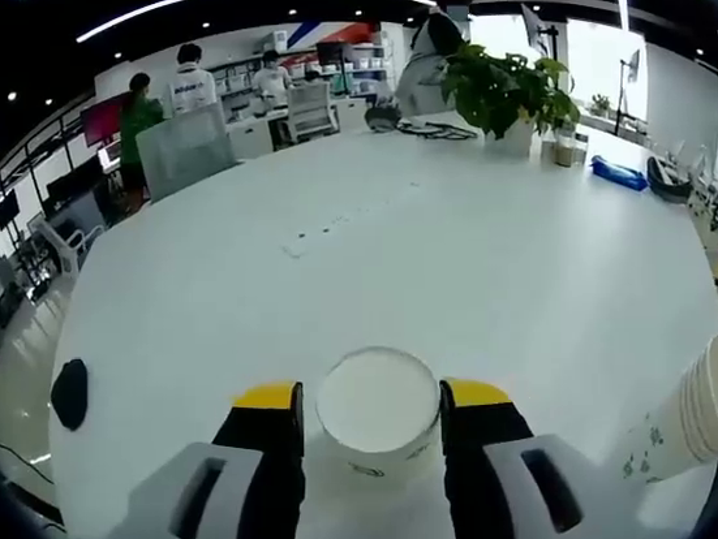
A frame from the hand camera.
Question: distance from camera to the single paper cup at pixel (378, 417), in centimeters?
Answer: 10.0

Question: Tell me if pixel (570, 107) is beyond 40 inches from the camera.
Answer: No.

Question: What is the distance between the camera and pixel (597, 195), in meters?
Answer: 0.396

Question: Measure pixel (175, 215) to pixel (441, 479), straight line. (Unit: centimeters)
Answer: 69.5

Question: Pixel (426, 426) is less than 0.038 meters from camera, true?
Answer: No.

